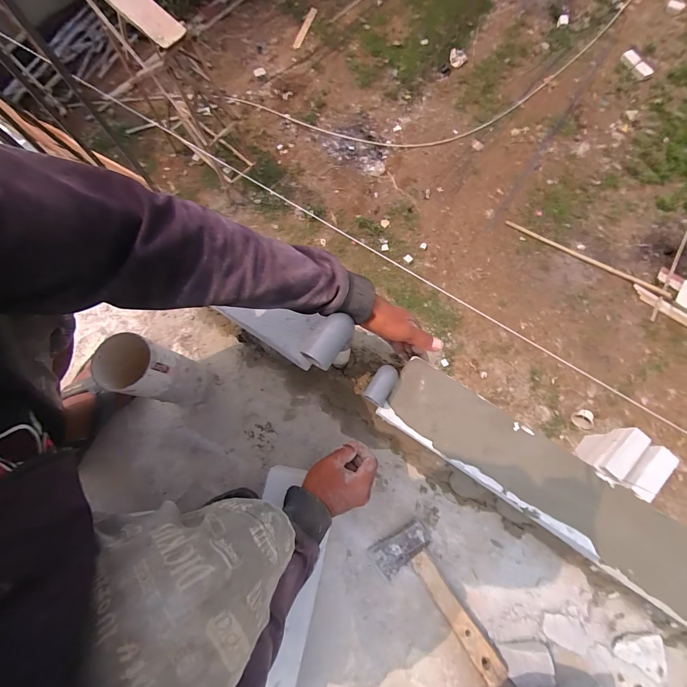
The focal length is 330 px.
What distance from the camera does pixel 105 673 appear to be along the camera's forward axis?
16.2cm

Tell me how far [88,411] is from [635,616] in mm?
880

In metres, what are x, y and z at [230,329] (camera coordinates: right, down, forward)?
(-0.213, -0.026, 0.620)

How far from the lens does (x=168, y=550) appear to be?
192 mm

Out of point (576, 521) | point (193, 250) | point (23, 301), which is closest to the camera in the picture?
point (23, 301)

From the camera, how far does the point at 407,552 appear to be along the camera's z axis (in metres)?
0.504

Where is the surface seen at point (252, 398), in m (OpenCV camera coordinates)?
(-0.164, 0.100, 0.594)

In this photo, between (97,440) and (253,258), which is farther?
(97,440)

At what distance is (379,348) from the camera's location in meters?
0.604

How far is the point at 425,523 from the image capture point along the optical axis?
20.98 inches

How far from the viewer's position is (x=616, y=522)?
408mm

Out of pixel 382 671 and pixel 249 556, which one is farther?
pixel 382 671

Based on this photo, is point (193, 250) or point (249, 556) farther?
point (193, 250)

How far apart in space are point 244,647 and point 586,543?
1.378ft

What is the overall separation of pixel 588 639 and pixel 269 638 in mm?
482

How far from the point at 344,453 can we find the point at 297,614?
22.1cm

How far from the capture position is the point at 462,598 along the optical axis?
51.0cm

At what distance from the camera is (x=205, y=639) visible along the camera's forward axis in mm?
178

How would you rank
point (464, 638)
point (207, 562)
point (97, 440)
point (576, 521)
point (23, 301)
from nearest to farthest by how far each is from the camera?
point (207, 562)
point (23, 301)
point (576, 521)
point (464, 638)
point (97, 440)

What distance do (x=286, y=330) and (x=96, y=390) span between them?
33.7cm

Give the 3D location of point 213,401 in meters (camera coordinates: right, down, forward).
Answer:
(-0.233, 0.103, 0.586)

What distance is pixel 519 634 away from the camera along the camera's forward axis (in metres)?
0.484

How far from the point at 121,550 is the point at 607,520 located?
0.516m
